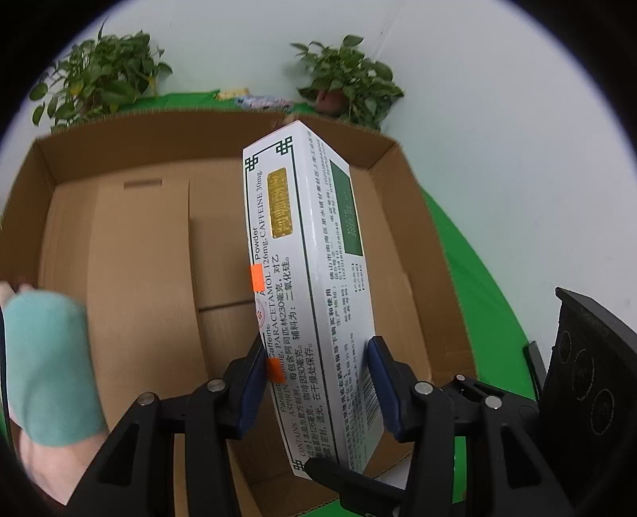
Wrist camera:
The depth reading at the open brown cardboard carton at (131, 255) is 12 cm.
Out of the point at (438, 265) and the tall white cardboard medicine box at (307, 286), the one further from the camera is the point at (438, 265).
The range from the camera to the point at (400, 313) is 27 cm.
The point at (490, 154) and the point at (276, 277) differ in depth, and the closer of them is the point at (276, 277).
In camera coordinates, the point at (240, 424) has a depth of 6 cm.
